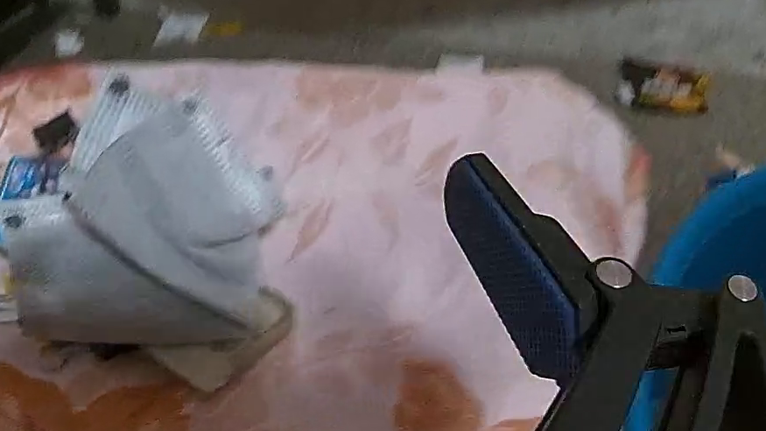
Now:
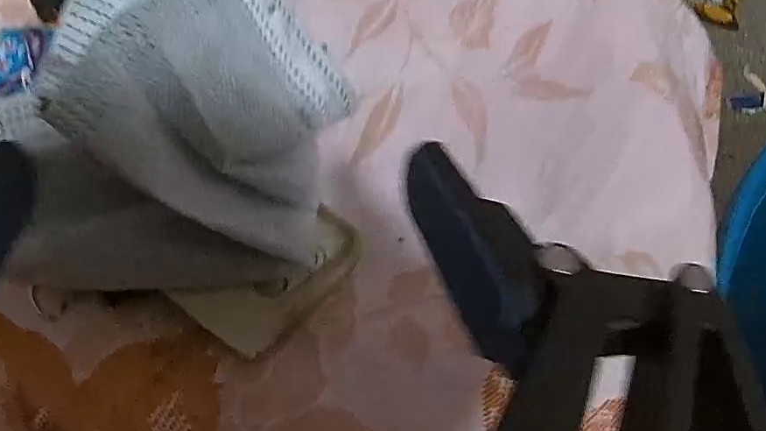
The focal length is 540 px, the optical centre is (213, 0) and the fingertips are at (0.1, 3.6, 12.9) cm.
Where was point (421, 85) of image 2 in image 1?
[347, 196]
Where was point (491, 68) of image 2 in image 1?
[404, 179]
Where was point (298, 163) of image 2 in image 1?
[243, 252]
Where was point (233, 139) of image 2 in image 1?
[195, 228]
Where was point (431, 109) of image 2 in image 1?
[354, 214]
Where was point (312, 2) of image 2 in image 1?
[259, 136]
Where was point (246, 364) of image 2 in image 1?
[206, 400]
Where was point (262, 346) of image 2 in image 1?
[218, 385]
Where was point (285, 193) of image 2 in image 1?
[235, 274]
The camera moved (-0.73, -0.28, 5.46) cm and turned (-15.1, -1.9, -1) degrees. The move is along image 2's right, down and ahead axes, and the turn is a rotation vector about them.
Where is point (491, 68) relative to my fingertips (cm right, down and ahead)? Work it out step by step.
Match in image 1: (404, 179)
Lens distortion: too large to triangulate
Depth by eye: about 16.3 cm
Right of the camera: about 9.3 cm
Down from the camera: about 2.3 cm
From the fingertips = (right, down, depth) - fingertips = (9.3, 2.3, 16.3) - (0.1, 3.6, 12.9) = (9.2, -1.3, 3.4) cm
Between the fingers? no
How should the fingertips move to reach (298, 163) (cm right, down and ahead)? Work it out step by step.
Match in image 1: (243, 252)
Lens distortion: too large to triangulate
Depth by eye: about 12.9 cm
Right of the camera: about 2.1 cm
Down from the camera: about 4.1 cm
From the fingertips = (right, down, depth) - fingertips = (2.1, 4.1, 12.9) - (0.1, 3.6, 12.9) = (2.0, 0.5, 0.0) cm
Between the fingers? yes
